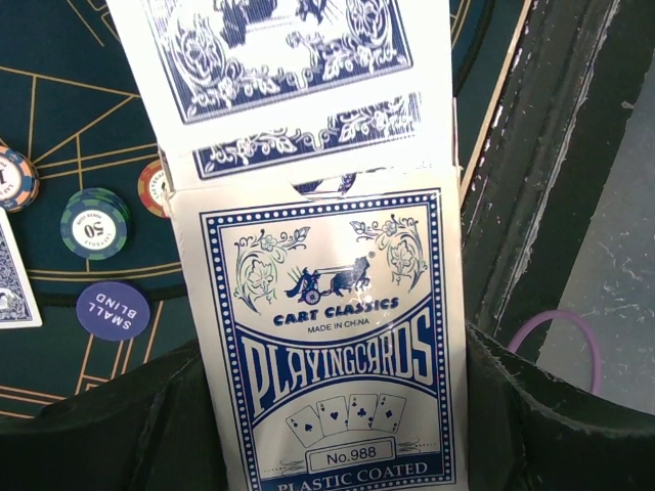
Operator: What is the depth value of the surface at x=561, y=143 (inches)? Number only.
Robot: 13.3
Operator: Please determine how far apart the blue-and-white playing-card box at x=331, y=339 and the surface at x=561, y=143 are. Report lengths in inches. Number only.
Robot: 12.6
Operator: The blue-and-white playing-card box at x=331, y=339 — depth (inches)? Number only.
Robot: 4.0
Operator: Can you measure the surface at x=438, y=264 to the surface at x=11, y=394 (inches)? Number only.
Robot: 14.0
